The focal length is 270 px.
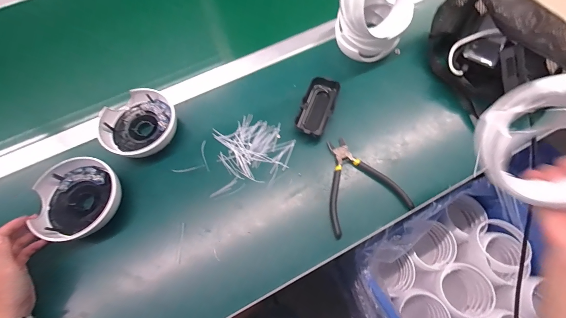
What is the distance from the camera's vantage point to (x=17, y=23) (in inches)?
25.86

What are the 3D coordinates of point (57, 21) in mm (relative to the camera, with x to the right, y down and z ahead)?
(-615, -377, 726)

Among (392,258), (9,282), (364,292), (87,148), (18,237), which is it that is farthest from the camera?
(392,258)

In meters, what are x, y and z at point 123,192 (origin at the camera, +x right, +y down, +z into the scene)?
(-0.238, 0.050, 0.397)

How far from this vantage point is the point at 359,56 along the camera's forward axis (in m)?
0.49

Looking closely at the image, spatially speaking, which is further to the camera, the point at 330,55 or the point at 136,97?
the point at 330,55

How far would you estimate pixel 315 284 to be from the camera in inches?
34.69

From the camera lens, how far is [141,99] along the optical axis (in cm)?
44.3

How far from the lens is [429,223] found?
1.895 ft

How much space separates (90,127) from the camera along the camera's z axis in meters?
0.47

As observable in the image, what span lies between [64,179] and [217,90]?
269mm

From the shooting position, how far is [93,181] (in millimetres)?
393

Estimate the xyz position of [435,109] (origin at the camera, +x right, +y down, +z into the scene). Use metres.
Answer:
(0.281, -0.091, 0.489)

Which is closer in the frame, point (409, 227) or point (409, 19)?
point (409, 19)

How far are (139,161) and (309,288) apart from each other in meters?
0.70

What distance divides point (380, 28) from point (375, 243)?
1.307ft

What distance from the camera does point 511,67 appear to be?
0.42m

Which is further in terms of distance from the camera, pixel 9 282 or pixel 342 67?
pixel 342 67

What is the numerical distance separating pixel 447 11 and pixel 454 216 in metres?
0.52

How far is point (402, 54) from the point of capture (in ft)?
1.67

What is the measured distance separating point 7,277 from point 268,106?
1.344 feet

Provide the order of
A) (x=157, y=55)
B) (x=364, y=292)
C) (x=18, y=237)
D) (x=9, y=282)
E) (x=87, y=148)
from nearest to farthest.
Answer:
(x=9, y=282)
(x=18, y=237)
(x=87, y=148)
(x=364, y=292)
(x=157, y=55)

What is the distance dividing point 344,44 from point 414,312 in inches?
25.42
